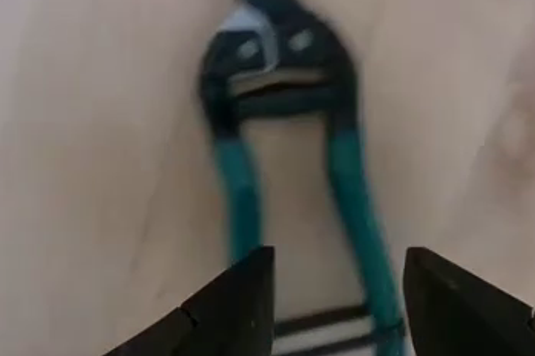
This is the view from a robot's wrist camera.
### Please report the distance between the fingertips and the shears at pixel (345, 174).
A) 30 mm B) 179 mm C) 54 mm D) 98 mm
C

